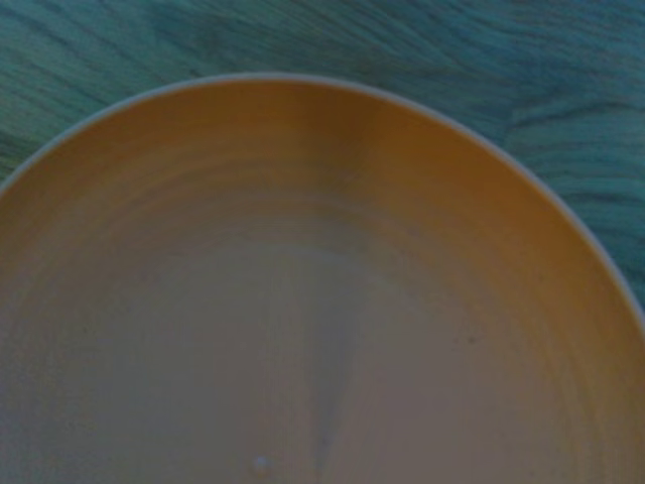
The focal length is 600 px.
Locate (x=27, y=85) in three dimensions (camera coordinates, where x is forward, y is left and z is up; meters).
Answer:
(0.189, 0.094, 0.050)

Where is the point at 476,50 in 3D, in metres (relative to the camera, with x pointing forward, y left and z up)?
(0.160, -0.038, 0.051)

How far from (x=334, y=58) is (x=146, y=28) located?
58 millimetres

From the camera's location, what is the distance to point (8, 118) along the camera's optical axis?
189 millimetres

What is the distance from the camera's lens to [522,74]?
0.515 feet

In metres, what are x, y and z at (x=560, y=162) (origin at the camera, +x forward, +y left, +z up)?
(0.154, -0.058, 0.021)

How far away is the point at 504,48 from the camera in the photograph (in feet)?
0.52

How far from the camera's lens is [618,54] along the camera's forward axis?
0.15 m

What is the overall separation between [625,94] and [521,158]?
0.03m

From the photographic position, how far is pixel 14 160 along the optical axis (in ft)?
0.61

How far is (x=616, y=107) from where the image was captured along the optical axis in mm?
152

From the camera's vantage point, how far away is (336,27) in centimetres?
16.8

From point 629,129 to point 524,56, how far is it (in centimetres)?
3.2

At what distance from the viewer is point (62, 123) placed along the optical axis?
185 mm

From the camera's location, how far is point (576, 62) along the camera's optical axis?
154 mm

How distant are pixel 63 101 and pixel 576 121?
0.484 feet

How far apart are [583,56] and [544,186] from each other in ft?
0.11
